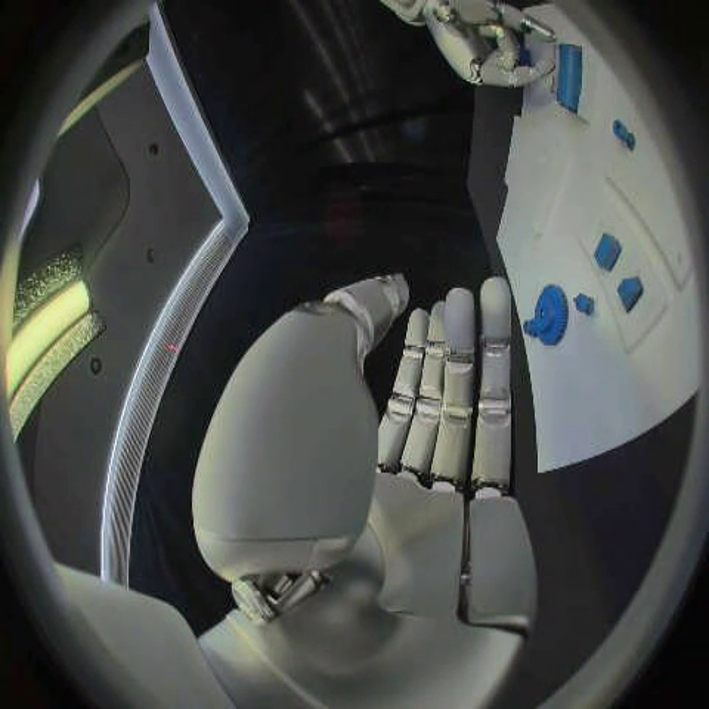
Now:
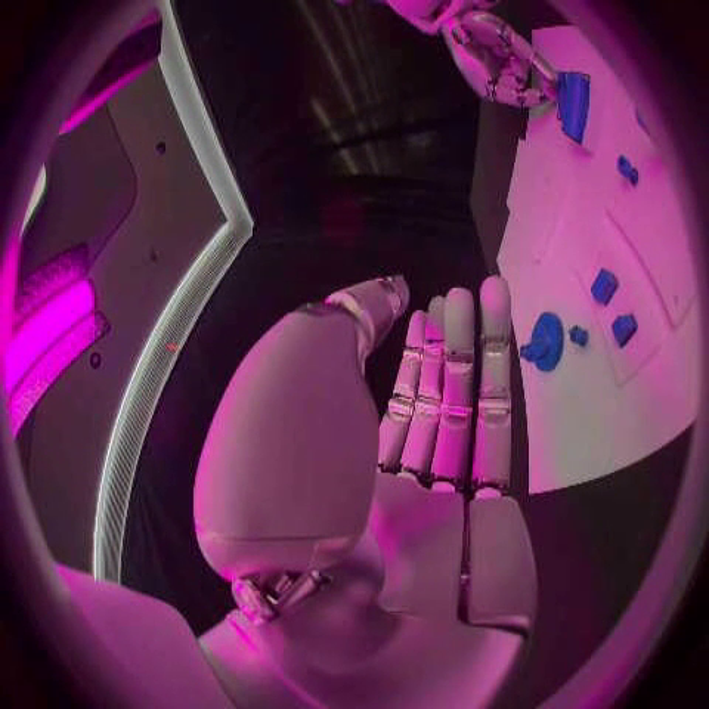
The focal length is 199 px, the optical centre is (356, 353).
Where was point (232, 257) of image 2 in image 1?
[229, 254]
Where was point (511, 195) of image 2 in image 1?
[509, 172]
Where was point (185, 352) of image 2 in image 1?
[185, 351]
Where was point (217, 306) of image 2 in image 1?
[216, 304]
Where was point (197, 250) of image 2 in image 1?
[193, 249]
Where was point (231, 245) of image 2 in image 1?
[227, 242]
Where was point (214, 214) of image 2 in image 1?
[210, 212]
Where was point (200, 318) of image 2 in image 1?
[198, 317]
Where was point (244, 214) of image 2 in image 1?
[240, 210]
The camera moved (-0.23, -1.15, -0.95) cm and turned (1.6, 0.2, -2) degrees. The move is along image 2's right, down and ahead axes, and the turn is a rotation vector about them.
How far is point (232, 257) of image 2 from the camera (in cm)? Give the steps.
Same point in image 1: (229, 254)
Lens distortion: too large to triangulate
Depth by eye ≈ 138.7 cm
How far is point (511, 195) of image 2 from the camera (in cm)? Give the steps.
Same point in image 1: (509, 172)
Lens distortion: too large to triangulate
Depth by eye ≈ 25.7 cm
